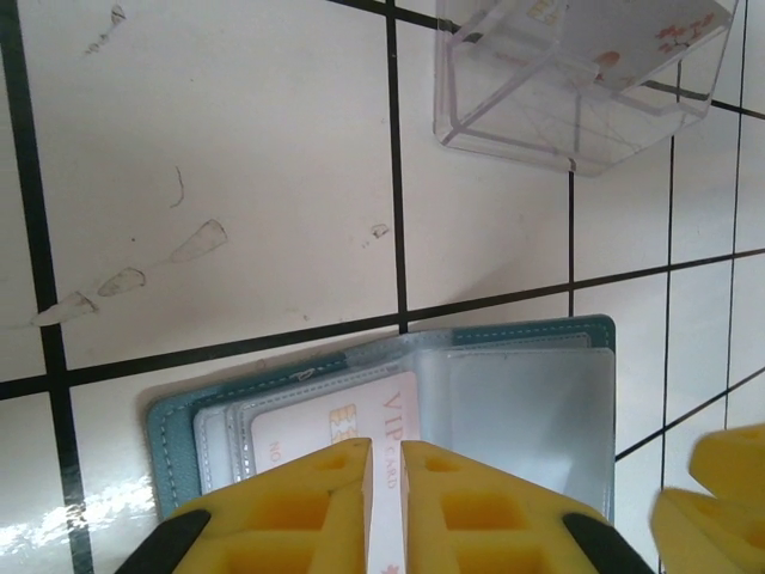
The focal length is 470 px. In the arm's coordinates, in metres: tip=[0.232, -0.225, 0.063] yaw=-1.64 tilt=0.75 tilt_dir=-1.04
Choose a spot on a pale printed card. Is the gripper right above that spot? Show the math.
Pale printed card: pixel (662, 31)
Going straight down, the gripper lands at: (283, 403)
Gap right in the image ≈ 0.132 m
Gap up in the image ≈ 0.122 m
Image right, in the arm's axes = (cos(yaw), sin(yaw)) = (cos(-1.64), sin(-1.64)) = (-0.069, -0.998)
Image up, in the arm's axes = (-sin(yaw), cos(yaw)) = (0.998, -0.069)
Move = gap right * image right + gap up * image up = 0.132 * (-0.069, -0.998) + 0.122 * (0.998, -0.069) = (0.113, -0.140) m
New position = tip + move = (0.232, -0.225) + (0.113, -0.140) = (0.345, -0.365) m
Length of the move = sqrt(0.113^2 + (-0.140)^2) = 0.180 m
Lined up (within 0.02 m)? 0.180 >= 0.02, so no
